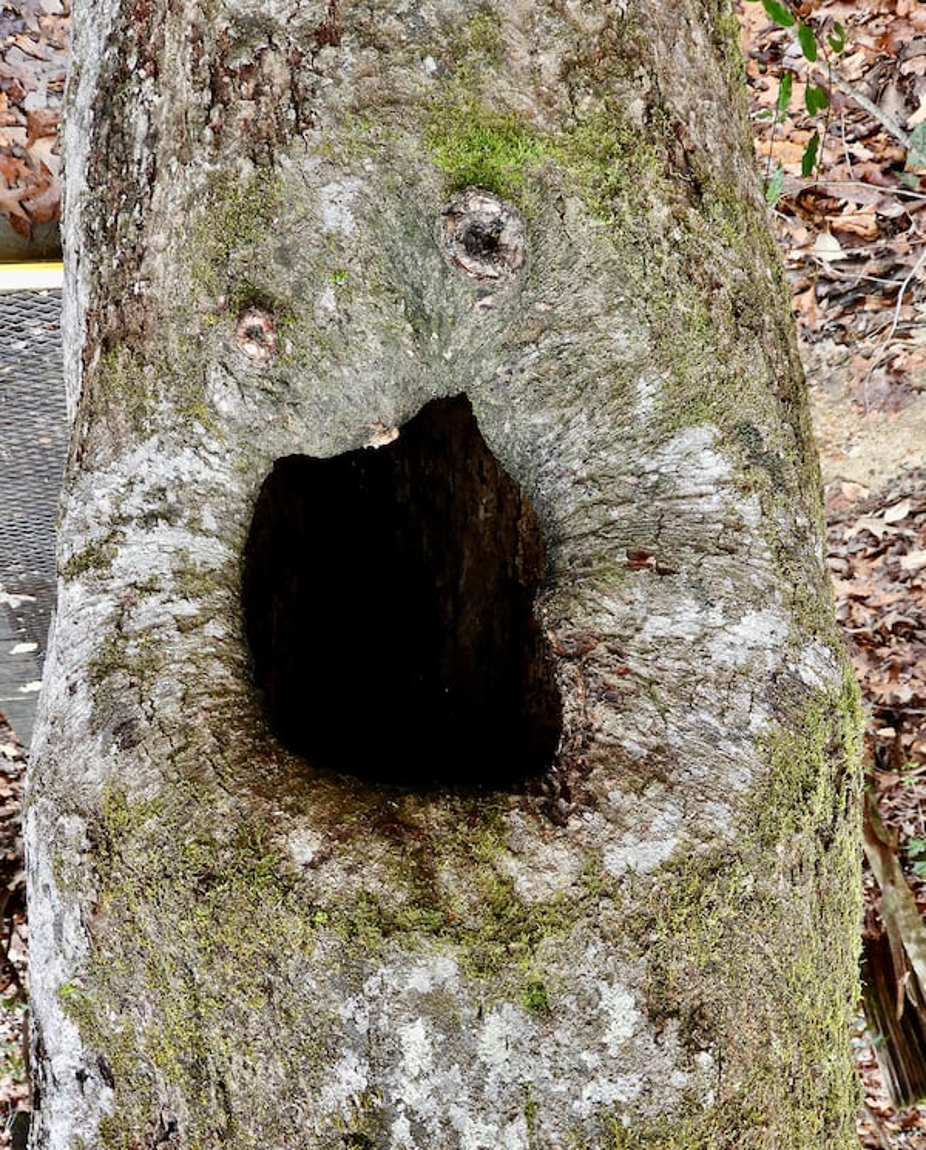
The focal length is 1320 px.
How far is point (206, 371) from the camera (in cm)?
65.5
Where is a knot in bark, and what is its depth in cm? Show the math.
Location: (483, 238)
Opposite edges: (460, 195), (508, 281)
Apparent size = sqrt((508 - 460)^2 + (281 - 195)^2) = 98 px
Physical size ≈ 4.8 cm
Distance from the camera = focal length * physical size / apparent size = 1320 * 4.8 / 98 = 64.7 cm
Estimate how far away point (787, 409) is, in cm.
68.4
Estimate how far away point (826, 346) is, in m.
1.125
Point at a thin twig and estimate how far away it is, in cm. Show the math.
Location: (871, 108)
Opposite edges: (818, 67), (912, 145)
Apparent size = sqrt((912 - 818)^2 + (145 - 67)^2) = 122 px
Physical size ≈ 9.8 cm
Distance from the camera = focal length * physical size / apparent size = 1320 * 9.8 / 122 = 106.0 cm
